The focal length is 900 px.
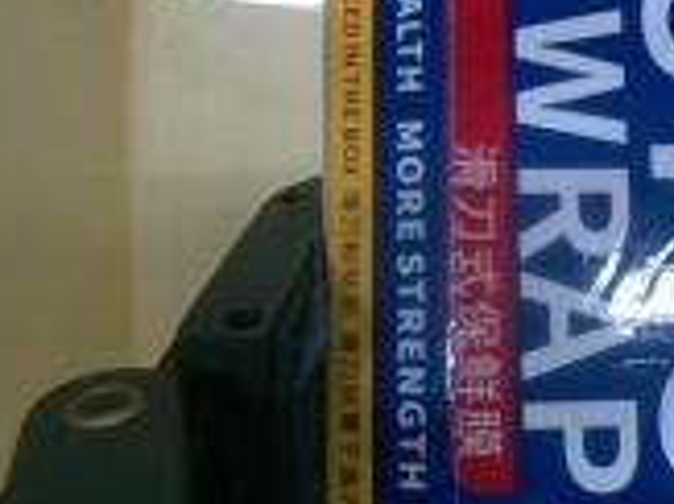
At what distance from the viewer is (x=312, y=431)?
8.3 cm

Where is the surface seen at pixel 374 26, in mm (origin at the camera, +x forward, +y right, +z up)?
(88, 4, 22)

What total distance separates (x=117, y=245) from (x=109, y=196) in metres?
0.017

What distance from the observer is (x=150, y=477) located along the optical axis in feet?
0.215

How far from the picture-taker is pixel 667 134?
0.275ft

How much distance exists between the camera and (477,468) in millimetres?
83

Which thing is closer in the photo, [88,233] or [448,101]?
[448,101]

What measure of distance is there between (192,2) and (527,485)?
0.228 m

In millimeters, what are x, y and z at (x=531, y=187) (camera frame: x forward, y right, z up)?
(85, 19, 6)

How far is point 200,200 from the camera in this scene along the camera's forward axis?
0.290m

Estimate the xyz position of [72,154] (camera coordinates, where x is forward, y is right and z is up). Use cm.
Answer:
(24.4, -6.7, 2.6)

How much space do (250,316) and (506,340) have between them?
0.024 m

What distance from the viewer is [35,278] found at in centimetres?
22.4

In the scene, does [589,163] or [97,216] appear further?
[97,216]

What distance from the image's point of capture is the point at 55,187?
0.235 meters

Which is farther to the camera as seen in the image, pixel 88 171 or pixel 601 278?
pixel 88 171

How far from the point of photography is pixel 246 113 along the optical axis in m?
0.285

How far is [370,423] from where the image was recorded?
3.35 inches

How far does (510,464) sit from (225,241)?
0.709 ft

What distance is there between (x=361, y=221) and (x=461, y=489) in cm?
2.7

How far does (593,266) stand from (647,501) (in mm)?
22
